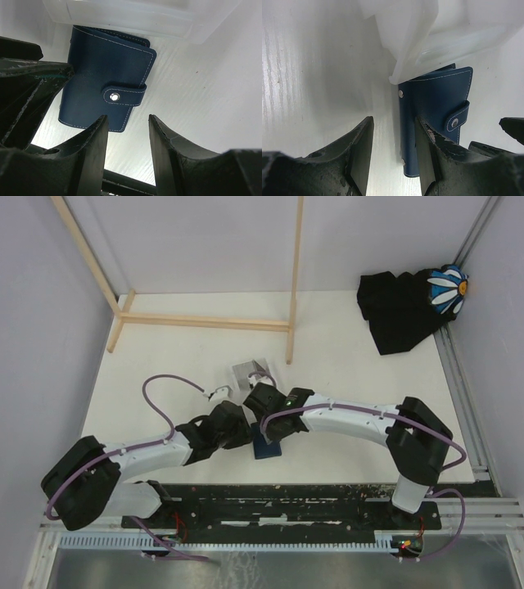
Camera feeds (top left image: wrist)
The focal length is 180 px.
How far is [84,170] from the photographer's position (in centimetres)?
7.0

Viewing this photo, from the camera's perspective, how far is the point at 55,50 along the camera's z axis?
0.570 feet

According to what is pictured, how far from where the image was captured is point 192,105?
0.204m

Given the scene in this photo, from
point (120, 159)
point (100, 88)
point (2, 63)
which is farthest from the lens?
point (120, 159)

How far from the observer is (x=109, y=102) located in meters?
0.172

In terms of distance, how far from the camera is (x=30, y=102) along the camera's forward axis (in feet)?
0.393

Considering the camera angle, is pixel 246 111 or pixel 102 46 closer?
pixel 102 46

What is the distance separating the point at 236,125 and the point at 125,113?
14.1 cm

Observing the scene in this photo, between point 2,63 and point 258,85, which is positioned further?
point 258,85

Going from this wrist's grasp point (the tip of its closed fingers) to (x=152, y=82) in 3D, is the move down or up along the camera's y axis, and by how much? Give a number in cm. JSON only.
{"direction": "up", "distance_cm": 3.3}

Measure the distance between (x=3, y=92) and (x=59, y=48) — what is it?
87 millimetres

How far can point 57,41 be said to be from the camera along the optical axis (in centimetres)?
17.1

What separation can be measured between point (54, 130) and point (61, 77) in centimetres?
10.1

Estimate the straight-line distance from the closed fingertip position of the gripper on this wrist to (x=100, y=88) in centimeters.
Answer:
4.2

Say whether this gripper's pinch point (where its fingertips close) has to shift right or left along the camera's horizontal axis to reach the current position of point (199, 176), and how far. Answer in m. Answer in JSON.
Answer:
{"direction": "right", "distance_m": 0.021}

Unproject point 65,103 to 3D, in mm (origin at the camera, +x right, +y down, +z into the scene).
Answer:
(-66, 5, 177)

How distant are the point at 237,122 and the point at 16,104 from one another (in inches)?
9.06

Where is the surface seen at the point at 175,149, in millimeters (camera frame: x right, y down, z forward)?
(19, 22, 77)

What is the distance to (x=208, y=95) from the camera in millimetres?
199

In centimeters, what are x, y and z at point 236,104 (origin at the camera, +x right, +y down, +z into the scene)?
(12.3, 0.7, 20.5)

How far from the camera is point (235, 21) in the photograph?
166 mm

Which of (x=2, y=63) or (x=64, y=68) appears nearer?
(x=2, y=63)

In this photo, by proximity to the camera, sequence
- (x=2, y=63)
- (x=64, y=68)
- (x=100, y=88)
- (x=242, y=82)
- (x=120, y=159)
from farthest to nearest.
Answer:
1. (x=120, y=159)
2. (x=242, y=82)
3. (x=100, y=88)
4. (x=64, y=68)
5. (x=2, y=63)

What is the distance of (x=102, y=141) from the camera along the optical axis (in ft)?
0.369

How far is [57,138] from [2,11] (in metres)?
0.147

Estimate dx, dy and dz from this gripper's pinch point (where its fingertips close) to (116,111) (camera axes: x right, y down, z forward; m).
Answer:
(-0.013, -0.003, 0.037)
